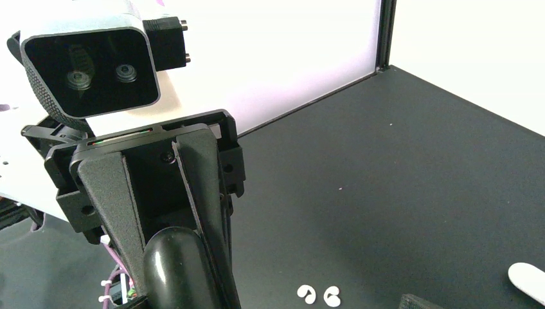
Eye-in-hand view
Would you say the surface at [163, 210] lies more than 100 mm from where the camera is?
yep
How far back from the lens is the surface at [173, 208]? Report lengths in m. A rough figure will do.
0.16 m.
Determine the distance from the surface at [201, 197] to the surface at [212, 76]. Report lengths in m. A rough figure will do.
approx 0.59 m
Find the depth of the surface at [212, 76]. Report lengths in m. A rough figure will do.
0.67 m or so.
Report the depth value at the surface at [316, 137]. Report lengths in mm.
I'd estimate 670 mm.
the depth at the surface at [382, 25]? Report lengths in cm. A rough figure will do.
80 cm.
